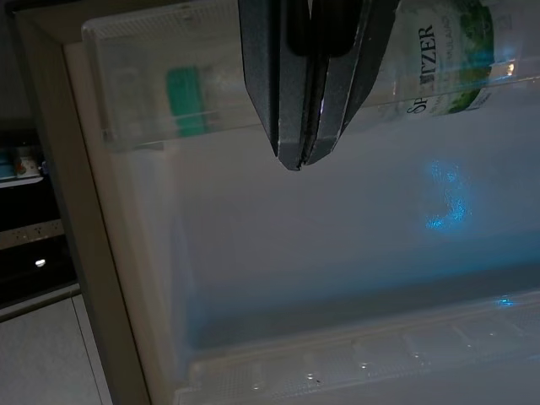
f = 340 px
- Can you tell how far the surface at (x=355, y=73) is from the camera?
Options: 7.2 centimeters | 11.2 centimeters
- 7.2 centimeters
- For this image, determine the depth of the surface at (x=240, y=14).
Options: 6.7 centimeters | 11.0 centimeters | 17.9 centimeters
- 6.7 centimeters
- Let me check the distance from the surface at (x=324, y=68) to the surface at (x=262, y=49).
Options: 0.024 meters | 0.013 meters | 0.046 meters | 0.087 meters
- 0.013 meters
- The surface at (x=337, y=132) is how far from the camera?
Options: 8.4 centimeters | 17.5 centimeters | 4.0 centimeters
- 8.4 centimeters
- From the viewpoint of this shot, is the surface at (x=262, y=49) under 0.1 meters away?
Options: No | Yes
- Yes
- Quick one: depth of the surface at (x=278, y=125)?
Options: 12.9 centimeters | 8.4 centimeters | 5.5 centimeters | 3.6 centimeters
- 8.4 centimeters
